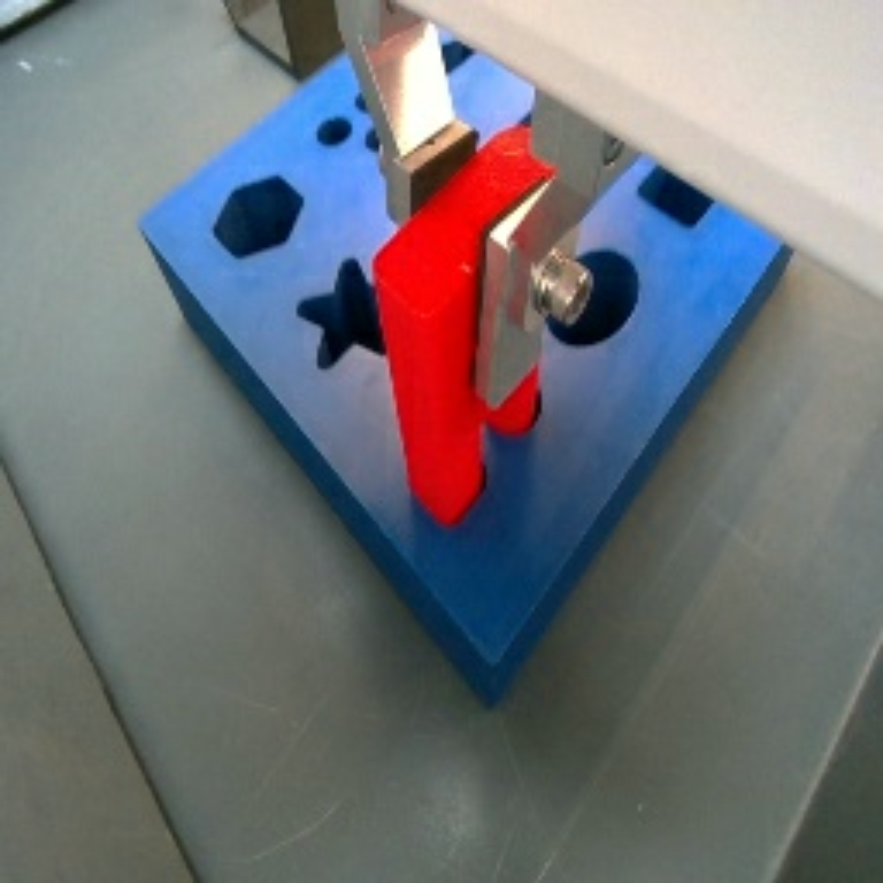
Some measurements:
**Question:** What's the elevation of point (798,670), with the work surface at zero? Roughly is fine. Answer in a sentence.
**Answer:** Its height is 0 cm.

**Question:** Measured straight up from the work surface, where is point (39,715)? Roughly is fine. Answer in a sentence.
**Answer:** Its height is 2 cm.

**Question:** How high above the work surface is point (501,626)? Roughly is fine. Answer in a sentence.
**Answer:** Its height is 5 cm.

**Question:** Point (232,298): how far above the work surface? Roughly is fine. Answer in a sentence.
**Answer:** It's 5 cm up.

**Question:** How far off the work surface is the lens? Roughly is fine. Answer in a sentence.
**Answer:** It's 21 cm up.

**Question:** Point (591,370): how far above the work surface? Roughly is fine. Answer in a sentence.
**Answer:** Its height is 5 cm.

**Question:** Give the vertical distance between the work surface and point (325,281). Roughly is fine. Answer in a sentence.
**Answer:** Its height is 5 cm.

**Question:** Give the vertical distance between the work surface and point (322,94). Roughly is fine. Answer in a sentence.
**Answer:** Its height is 5 cm.

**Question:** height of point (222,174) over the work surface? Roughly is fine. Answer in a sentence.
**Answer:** Its height is 5 cm.

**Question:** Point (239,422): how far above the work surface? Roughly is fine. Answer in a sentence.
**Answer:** Its height is 0 cm.

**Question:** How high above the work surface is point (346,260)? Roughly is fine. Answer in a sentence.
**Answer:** It's 5 cm up.

